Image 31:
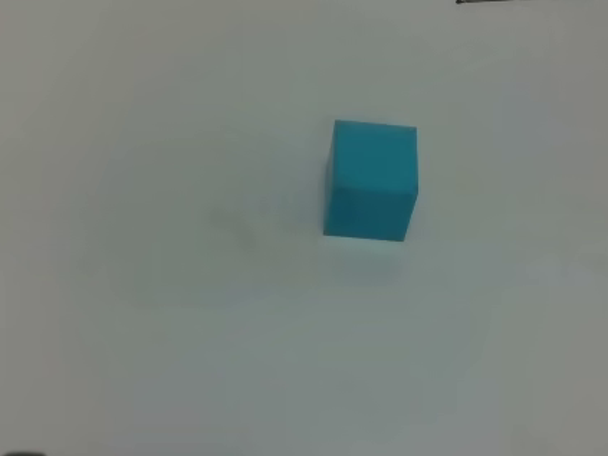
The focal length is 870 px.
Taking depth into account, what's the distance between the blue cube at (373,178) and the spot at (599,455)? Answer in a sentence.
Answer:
The distance is about 0.15 m.
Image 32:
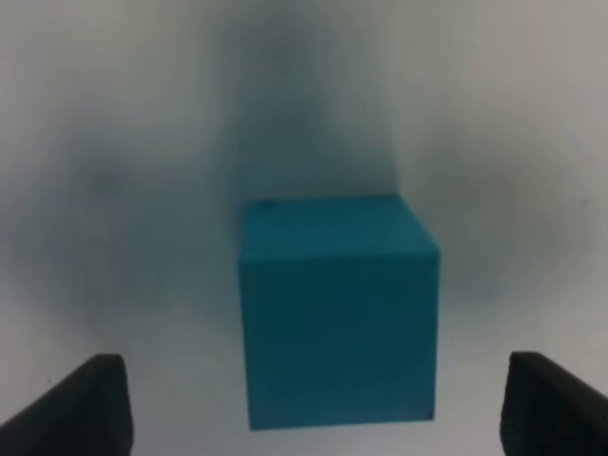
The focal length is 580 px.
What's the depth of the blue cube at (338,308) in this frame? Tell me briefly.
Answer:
About 0.13 m.
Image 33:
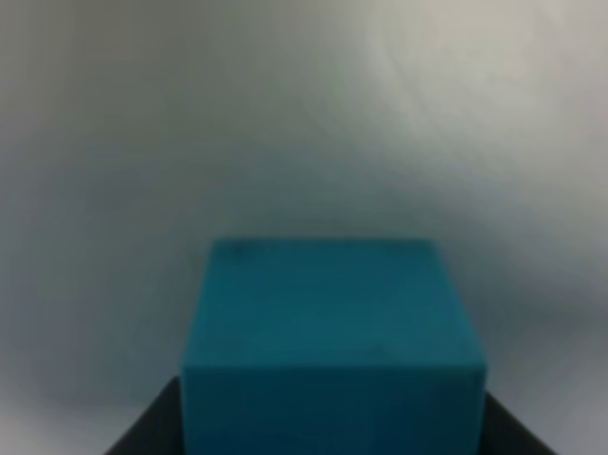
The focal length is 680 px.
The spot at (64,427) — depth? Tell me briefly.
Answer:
Somewhere near 0.17 m.
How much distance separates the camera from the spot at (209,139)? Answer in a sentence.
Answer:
It's 0.13 m away.
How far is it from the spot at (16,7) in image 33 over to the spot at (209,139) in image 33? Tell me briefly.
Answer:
Somewhere around 0.04 m.
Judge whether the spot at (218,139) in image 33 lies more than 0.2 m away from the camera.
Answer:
No.
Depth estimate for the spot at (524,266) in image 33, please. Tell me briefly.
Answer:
About 0.14 m from the camera.
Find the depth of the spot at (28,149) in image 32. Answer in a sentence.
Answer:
I'd say 0.17 m.
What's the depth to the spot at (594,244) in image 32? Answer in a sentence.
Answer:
It's about 0.18 m away.
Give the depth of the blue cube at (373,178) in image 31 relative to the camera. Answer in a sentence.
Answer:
It's roughly 0.40 m from the lens.
